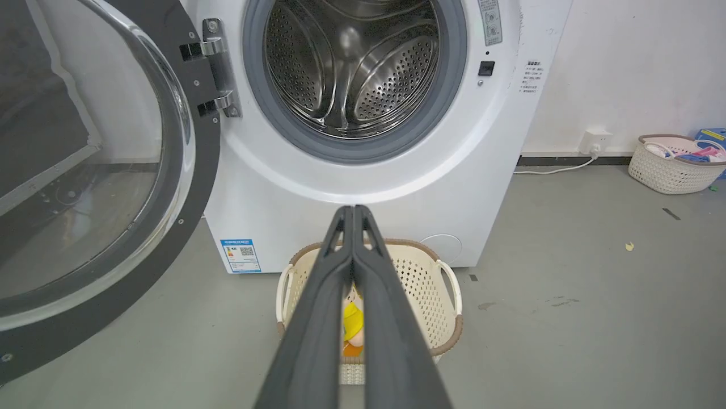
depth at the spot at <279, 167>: 51.6cm
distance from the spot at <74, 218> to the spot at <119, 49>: 18.9cm
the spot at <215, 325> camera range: 59.0cm
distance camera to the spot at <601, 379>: 49.4cm
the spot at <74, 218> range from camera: 29.3cm
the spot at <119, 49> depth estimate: 25.8cm
